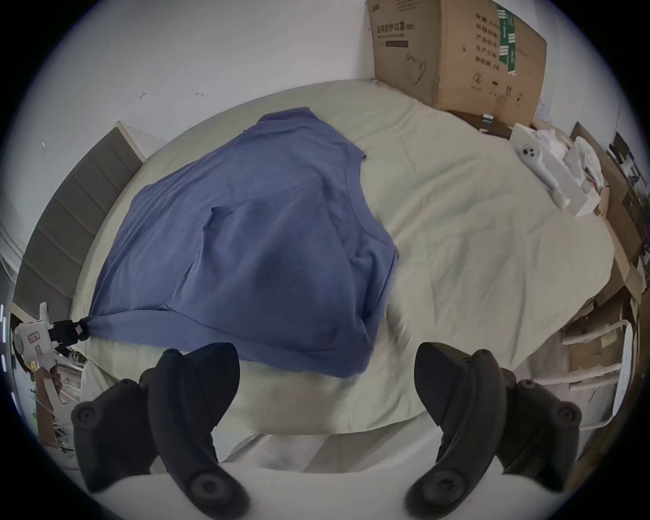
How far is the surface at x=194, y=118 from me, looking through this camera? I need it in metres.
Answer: 0.726 m
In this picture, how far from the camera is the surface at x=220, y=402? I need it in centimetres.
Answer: 6.6 cm
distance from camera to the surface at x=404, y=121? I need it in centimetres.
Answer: 33.2 cm
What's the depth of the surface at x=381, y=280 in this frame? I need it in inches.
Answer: 6.4 in
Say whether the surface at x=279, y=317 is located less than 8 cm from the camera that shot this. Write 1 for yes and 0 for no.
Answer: 0
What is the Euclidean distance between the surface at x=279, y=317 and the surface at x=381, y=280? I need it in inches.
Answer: 3.8 in
